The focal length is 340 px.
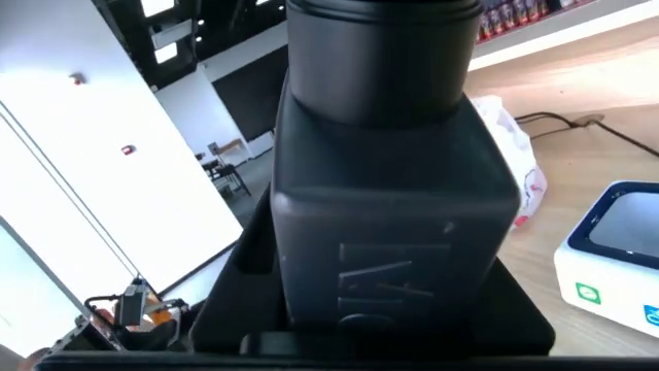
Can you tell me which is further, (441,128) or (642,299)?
(642,299)

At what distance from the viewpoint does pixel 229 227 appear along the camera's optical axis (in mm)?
3670

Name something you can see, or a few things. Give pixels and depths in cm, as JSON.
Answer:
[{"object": "scanner", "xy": [618, 257], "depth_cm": 24.8}, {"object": "bottle", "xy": [390, 237], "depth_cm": 5.3}]

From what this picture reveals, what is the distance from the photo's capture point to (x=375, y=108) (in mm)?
57

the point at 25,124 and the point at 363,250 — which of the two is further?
the point at 25,124

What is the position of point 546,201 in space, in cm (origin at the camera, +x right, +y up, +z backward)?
(28.6, -2.2, -44.0)

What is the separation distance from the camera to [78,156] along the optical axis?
309.1 centimetres

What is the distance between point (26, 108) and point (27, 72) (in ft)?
1.016

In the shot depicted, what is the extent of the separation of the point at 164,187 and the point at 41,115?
3.830 ft

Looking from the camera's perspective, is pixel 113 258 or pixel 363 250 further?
pixel 113 258

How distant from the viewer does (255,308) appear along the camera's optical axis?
7.1 cm

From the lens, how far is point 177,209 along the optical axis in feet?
11.424

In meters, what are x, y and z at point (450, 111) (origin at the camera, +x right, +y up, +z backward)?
(0.022, 0.013, -0.062)

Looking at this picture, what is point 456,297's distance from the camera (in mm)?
63

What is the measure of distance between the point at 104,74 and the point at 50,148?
822 millimetres

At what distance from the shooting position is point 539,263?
358 mm

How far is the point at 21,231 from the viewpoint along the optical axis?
2905 mm

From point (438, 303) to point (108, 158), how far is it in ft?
12.447
